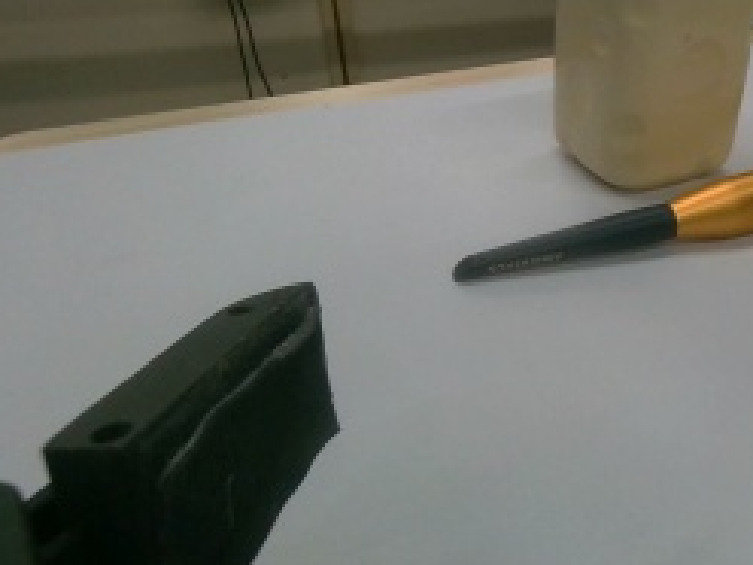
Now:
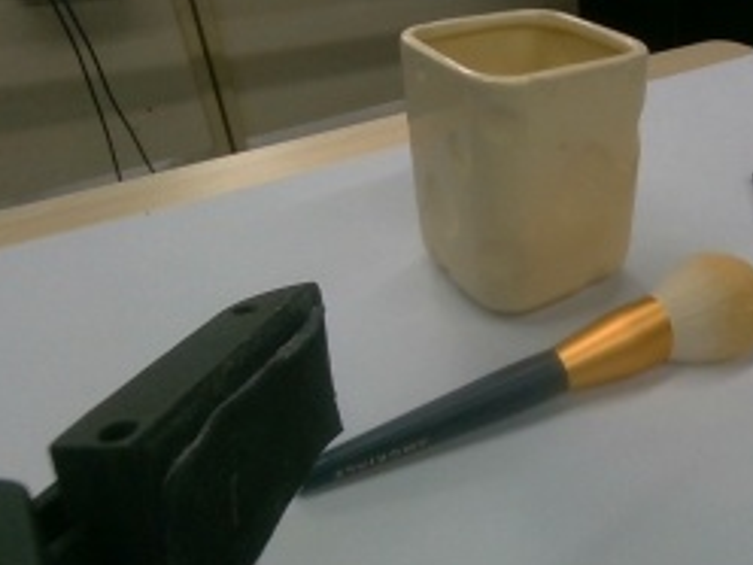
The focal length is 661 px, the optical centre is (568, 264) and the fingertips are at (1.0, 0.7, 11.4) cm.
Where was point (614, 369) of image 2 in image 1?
[715, 226]
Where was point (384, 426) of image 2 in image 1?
[530, 239]
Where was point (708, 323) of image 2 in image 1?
out of view
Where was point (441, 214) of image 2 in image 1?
[577, 102]
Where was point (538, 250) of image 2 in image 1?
[657, 132]
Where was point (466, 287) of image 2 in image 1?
[591, 166]
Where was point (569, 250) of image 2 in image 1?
[682, 136]
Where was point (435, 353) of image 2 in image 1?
[563, 210]
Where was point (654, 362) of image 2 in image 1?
[748, 230]
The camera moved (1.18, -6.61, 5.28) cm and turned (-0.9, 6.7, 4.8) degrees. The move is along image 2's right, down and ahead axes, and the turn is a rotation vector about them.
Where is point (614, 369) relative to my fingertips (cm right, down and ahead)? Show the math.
Match in image 1: (715, 226)
Lens distortion: small
With the camera's turn undone = (715, 226) rotated by (0.9, -6.7, -4.8) degrees = (632, 208)
Parallax in y = 208 - 369 = -161 px
Pixels from centre = 208 - 264 = -56 px
Depth = (focal length × move down - pixels from centre × move ahead) / parallax = (661 × (-6.61) - (-56) × 5.28) / (-161) = (-4369.21 - (-295.68)) / (-161) = -4073.53 / (-161) = 25.3 cm
Right of the camera = (x - centre x) × depth / focal length = (614 - 568) × 25.3 / 661 = 1.8 cm
Down from the camera = (y - centre y) × depth / focal length = (369 - 264) × 25.3 / 661 = 4.0 cm
Offset = (right, down, depth) - fingertips = (1.8, 4.0, 25.3) - (1.0, 0.7, 11.4) = (0.8, 3.3, 13.9) cm
Would the fingertips close on that exact spot? no
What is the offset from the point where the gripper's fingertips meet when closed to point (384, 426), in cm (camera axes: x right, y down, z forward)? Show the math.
Match in image 1: (530, 239)
Lens distortion: small
With the camera's turn undone = (530, 239) rotated by (0.9, -6.7, -4.8) degrees = (449, 235)
Parallax in y = 235 - 426 = -191 px
Pixels from centre = 235 - 264 = -29 px
Depth = (focal length × move down - pixels from centre × move ahead) / parallax = (661 × (-6.61) - (-29) × 5.28) / (-191) = (-4369.21 - (-153.12)) / (-191) = -4216.09 / (-191) = 22.1 cm
Right of the camera = (x - centre x) × depth / focal length = (384 - 568) × 22.1 / 661 = -6.2 cm
Down from the camera = (y - centre y) × depth / focal length = (426 - 264) × 22.1 / 661 = 5.4 cm
Offset = (right, down, depth) - fingertips = (-6.2, 5.4, 22.1) - (1.0, 0.7, 11.4) = (-7.2, 4.7, 10.7) cm
Would the fingertips close on that exact spot? no
